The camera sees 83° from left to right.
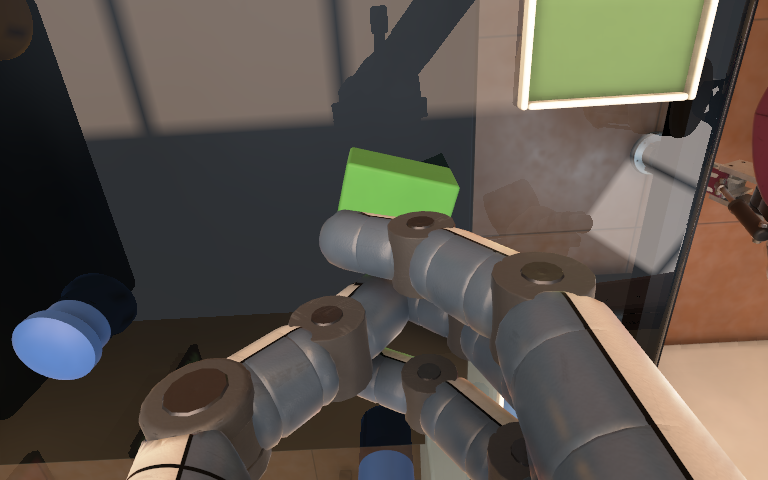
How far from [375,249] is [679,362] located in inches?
53.72

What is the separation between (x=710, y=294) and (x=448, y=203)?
1.26 metres

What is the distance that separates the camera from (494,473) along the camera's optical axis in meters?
0.10

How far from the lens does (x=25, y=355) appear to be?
0.925 feet

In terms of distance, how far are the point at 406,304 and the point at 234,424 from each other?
5.6 centimetres

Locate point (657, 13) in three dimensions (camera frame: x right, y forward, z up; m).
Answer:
(0.142, 0.227, 0.118)

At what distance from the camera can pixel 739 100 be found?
37.32 inches

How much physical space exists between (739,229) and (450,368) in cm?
129.1

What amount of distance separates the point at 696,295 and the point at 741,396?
257 millimetres

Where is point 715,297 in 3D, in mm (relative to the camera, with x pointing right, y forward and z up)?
(888, 1169, -154)

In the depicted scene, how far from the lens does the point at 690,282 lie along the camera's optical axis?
3.767ft

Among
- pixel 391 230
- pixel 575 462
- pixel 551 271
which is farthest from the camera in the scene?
pixel 391 230

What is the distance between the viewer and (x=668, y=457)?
1.71 inches

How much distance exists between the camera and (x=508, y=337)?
69mm

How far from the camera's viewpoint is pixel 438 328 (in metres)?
0.12

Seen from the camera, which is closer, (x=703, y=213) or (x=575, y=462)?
(x=575, y=462)

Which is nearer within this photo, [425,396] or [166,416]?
[166,416]

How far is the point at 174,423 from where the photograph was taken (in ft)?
0.27

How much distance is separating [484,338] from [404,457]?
0.32 m

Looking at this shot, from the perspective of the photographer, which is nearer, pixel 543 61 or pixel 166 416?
pixel 166 416

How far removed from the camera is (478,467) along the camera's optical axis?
0.10 metres

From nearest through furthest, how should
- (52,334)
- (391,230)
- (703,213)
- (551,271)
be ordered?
(551,271), (391,230), (52,334), (703,213)

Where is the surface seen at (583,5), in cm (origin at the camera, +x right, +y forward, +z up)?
(10.3, 22.5, 12.1)
